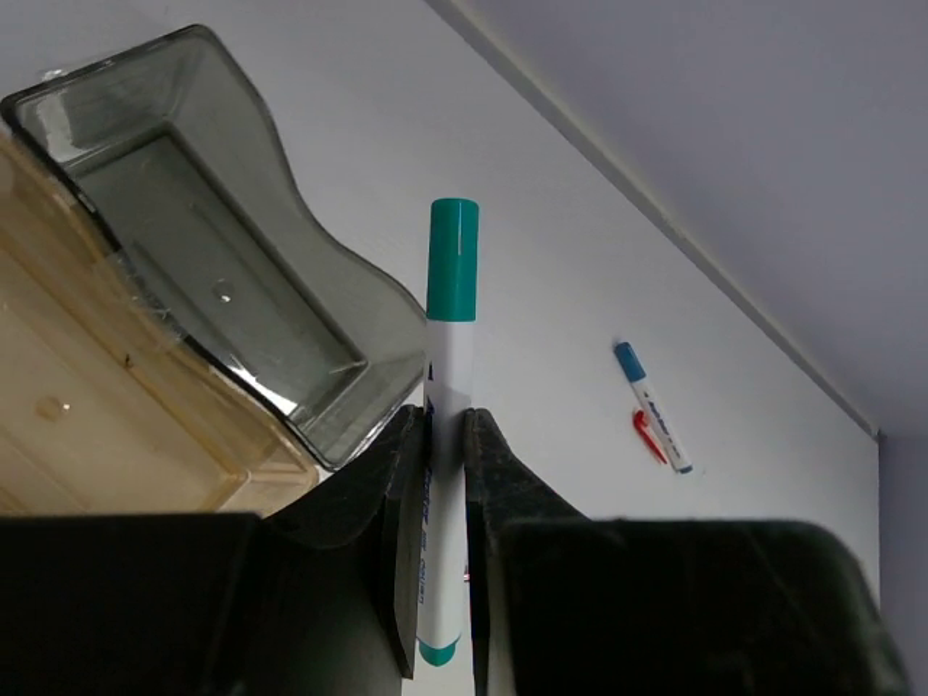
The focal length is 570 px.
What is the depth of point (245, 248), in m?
0.267
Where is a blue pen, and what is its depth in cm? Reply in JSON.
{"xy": [624, 351], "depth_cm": 43.0}
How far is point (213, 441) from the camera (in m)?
0.246
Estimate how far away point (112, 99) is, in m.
0.204
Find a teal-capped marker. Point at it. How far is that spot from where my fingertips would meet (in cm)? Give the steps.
Where the fingertips would meet: pixel (445, 418), depth ≈ 14.9 cm
Teal-capped marker: pixel (453, 239), depth ≈ 13.4 cm
Ahead = object depth − fingertip depth = 13.4 − 14.9 = -1.5 cm
Right of the fingertips ≈ 0.2 cm
Down from the fingertips ≈ -4.4 cm
Straight-line distance = √(ahead² + right² + down²) = √((-1.5)² + 0.2² + (-4.4)²) = 4.7 cm
